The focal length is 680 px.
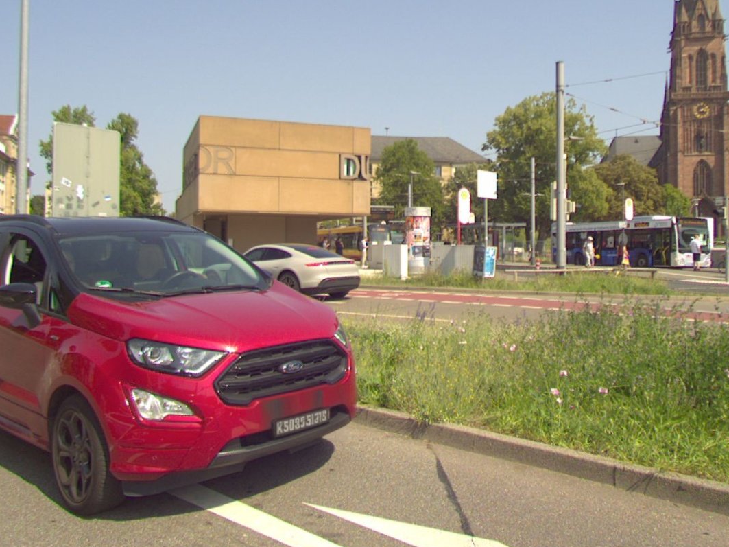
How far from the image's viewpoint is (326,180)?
36628 millimetres

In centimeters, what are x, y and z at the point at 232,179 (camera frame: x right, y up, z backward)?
(-673, 467, -3511)

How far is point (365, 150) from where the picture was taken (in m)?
37.2

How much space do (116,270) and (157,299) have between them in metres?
1.77

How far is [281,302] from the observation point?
14.1 feet

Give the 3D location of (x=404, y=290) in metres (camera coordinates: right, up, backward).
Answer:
(1.21, -0.48, -20.53)

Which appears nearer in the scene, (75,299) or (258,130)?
(75,299)

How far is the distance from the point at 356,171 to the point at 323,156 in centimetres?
201

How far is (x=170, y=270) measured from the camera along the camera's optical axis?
5.86m

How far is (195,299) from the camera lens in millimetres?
4161

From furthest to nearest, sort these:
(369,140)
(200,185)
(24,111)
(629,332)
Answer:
(369,140), (200,185), (24,111), (629,332)

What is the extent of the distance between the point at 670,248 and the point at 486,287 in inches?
858

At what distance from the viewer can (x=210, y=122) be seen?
1364 inches

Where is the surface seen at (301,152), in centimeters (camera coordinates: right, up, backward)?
(-336, 623, -3614)

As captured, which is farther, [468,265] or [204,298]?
[468,265]

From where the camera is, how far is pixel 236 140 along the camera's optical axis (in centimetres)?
3510

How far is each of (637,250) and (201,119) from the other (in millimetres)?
24830

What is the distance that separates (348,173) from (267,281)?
32740 millimetres

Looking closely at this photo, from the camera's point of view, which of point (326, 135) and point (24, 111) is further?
point (326, 135)

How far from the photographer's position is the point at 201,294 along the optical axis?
13.9 ft

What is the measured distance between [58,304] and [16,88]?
1089 centimetres

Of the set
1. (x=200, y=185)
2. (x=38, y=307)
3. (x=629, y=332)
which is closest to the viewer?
(x=38, y=307)

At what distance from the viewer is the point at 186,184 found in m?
43.3
